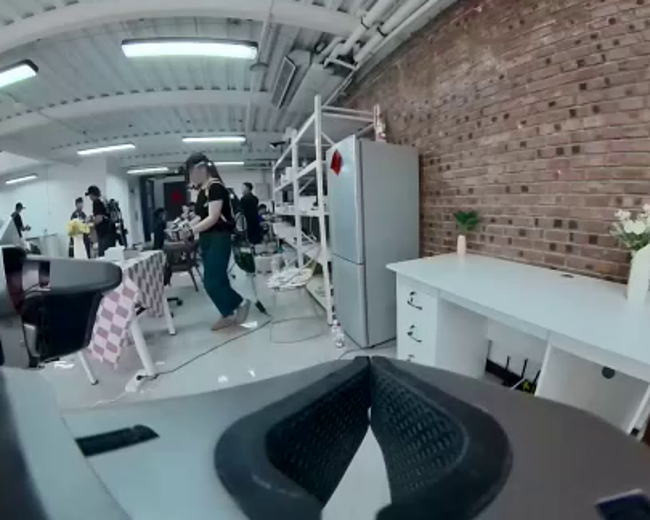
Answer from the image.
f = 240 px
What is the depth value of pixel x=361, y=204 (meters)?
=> 1.524 meters
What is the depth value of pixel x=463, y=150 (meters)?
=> 1.300 meters
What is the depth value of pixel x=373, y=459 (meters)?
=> 0.908 meters
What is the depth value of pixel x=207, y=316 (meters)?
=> 2.561 meters
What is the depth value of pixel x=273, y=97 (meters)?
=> 3.091 meters
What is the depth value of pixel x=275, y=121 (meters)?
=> 4.547 meters
